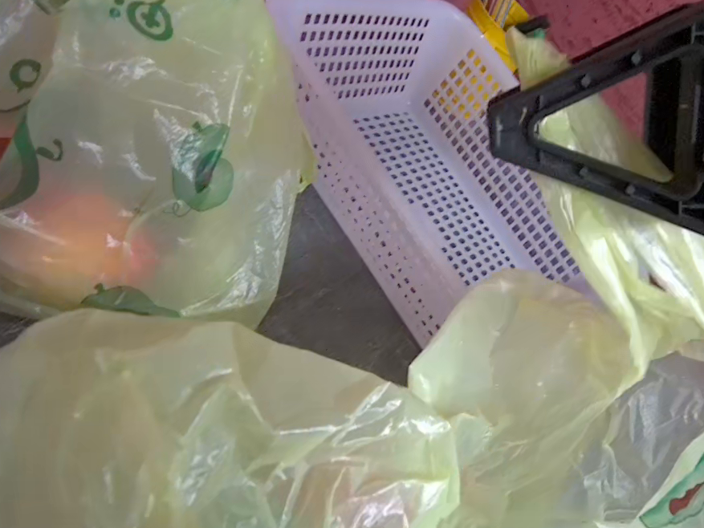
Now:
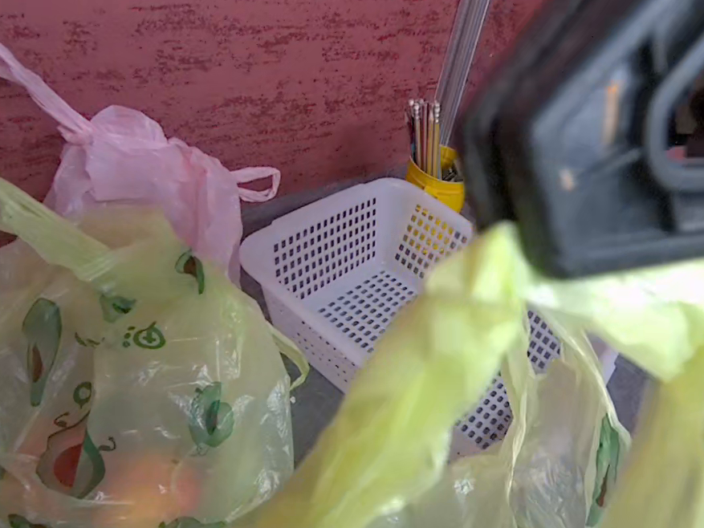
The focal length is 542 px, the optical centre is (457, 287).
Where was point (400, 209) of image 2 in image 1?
[450, 47]
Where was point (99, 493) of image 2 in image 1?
[23, 213]
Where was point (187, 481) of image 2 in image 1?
[147, 242]
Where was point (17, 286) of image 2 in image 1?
out of view
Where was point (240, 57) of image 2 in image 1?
out of view
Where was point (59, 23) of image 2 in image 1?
out of view
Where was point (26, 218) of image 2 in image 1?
out of view
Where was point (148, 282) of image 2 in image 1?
out of view
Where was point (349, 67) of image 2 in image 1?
out of view
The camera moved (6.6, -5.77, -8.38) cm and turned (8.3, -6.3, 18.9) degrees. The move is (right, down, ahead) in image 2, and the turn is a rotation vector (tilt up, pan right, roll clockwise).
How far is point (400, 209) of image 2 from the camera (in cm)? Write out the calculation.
Match in image 1: (450, 47)
Lens distortion: small, but non-square pixels can throw off triangulation
Depth by eye ≈ 69.3 cm
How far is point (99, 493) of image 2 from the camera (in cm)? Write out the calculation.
Match in image 1: (23, 213)
Lens distortion: small, but non-square pixels can throw off triangulation
Depth by eye ≈ 34.9 cm
